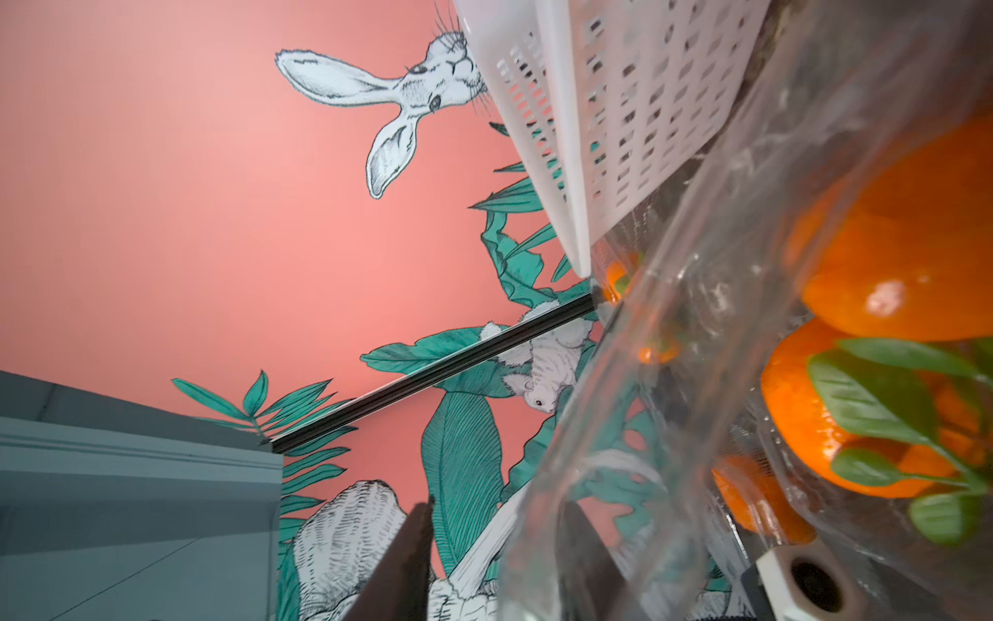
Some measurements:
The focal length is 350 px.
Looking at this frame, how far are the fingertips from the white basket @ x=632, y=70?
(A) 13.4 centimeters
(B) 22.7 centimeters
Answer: A
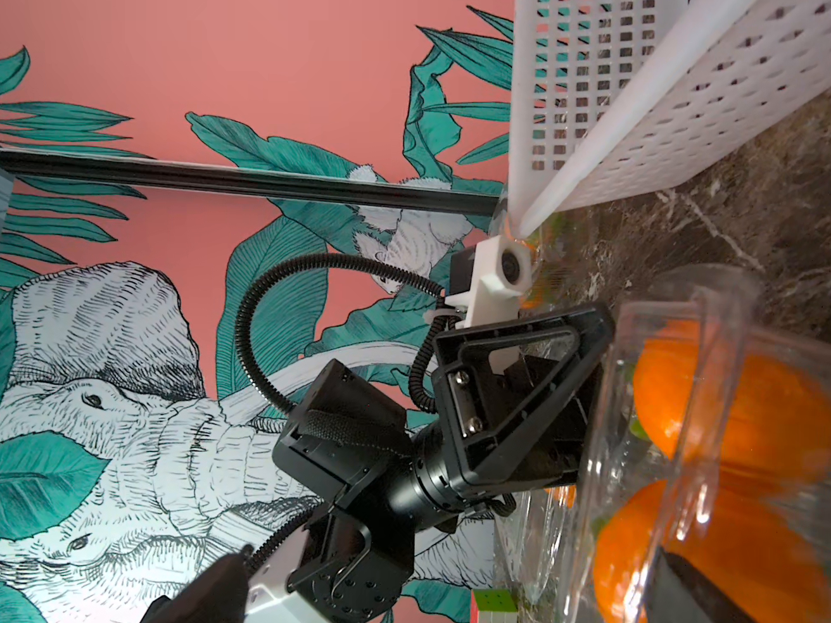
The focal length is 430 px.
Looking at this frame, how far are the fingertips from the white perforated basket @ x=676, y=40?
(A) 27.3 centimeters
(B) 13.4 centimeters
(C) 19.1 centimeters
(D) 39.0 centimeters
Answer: B
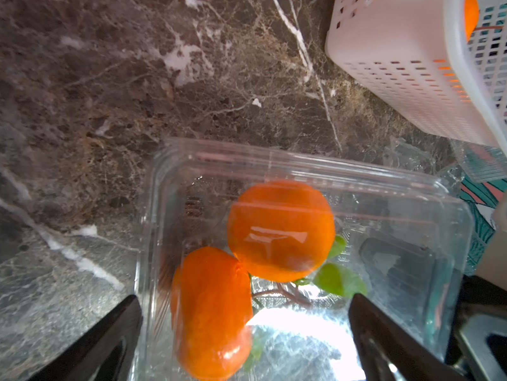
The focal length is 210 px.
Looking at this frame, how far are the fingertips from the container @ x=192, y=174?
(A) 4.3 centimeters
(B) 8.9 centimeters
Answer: B
